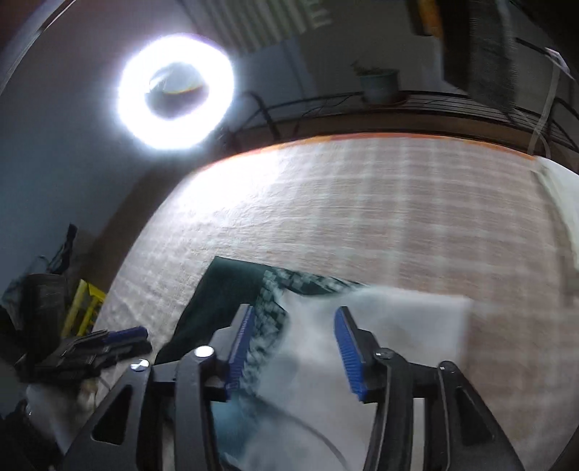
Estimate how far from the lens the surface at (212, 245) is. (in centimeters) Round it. 32 centimeters
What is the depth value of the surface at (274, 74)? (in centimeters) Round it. 107 centimeters
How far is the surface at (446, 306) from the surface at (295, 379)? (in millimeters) 134 millimeters
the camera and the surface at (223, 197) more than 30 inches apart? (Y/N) N
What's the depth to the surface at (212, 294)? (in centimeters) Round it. 25 centimeters
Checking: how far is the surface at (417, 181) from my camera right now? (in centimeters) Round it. 23 centimeters
